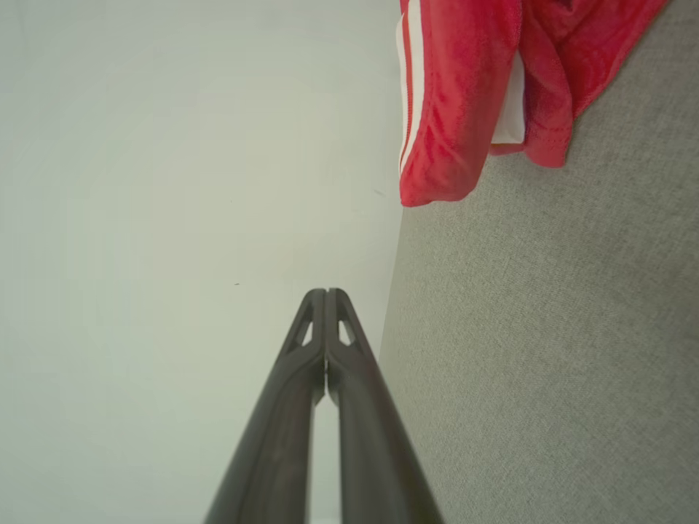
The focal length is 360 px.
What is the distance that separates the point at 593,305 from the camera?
14.9 cm

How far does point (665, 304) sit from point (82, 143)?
63.5 centimetres

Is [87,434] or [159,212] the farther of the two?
[87,434]

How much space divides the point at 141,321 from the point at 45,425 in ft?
1.16

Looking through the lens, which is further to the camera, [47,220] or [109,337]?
[109,337]

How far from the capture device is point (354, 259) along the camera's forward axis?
25.12 inches

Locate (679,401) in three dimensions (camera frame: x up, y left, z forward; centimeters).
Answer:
(-4.6, -10.9, 11.7)

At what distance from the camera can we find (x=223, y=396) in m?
0.74

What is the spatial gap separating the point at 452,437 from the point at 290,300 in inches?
17.26

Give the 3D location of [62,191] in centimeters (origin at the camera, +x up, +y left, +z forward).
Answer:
(10.5, 43.0, 51.1)

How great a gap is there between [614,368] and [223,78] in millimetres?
526

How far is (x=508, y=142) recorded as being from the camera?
0.16m

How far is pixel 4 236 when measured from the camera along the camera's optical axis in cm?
52.4

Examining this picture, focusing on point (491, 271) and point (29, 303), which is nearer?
point (491, 271)

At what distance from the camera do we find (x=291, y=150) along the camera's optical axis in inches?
21.06

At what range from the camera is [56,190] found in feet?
1.66

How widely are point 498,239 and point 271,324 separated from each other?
0.54m

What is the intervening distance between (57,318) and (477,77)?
759 mm

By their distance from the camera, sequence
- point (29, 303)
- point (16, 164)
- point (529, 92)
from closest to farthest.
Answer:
1. point (529, 92)
2. point (16, 164)
3. point (29, 303)

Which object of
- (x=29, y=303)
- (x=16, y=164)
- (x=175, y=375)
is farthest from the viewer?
(x=175, y=375)

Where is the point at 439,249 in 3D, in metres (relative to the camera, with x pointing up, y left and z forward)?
(0.010, -0.074, 0.299)

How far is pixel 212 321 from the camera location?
66.0 cm

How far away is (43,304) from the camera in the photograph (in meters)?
0.59
